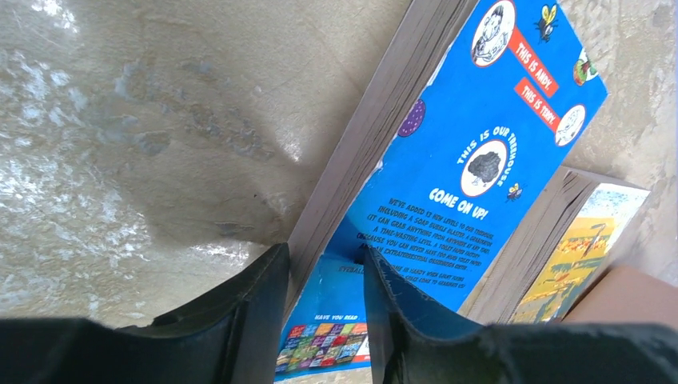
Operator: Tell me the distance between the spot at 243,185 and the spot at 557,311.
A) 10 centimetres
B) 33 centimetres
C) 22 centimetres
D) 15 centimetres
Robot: B
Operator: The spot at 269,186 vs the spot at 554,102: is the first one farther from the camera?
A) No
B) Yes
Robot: A
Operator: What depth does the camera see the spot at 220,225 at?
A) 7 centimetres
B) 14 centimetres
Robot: B
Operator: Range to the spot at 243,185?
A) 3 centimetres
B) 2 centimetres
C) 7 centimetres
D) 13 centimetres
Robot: D
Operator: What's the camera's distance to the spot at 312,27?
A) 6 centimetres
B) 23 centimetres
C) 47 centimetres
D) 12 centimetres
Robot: D
